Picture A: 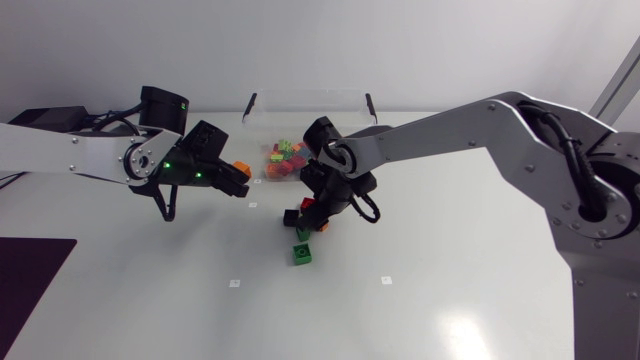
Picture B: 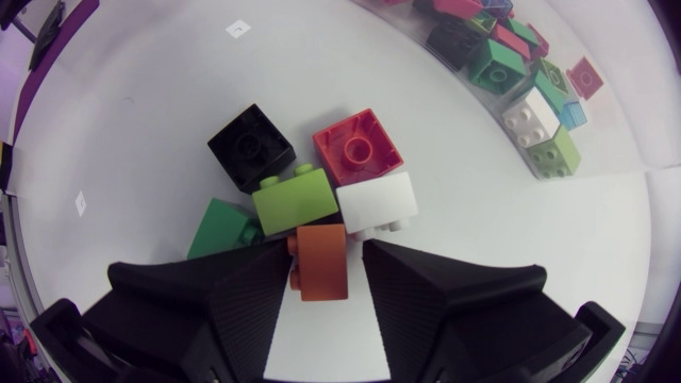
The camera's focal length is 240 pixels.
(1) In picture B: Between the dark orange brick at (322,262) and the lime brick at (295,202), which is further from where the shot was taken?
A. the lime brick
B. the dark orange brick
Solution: B.
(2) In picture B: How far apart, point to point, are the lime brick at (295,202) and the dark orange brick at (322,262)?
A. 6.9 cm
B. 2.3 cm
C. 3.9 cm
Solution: C.
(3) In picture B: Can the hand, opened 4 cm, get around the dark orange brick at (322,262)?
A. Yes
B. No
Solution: A.
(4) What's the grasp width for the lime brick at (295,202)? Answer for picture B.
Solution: 2.0 cm
